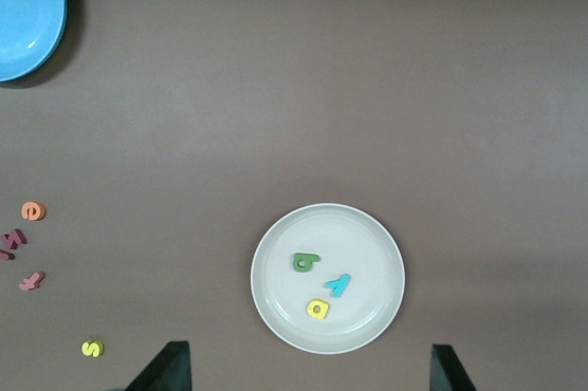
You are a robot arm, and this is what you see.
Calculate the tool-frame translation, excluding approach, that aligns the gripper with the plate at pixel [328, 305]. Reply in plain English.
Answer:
The alignment correction needed for the plate at pixel [328, 305] in the gripper's own frame is 0.1 in left and 4.7 in down.
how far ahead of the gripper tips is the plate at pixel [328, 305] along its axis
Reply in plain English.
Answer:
The forward distance from the fingertips along the gripper's pointing direction to the plate at pixel [328, 305] is 14.6 in.
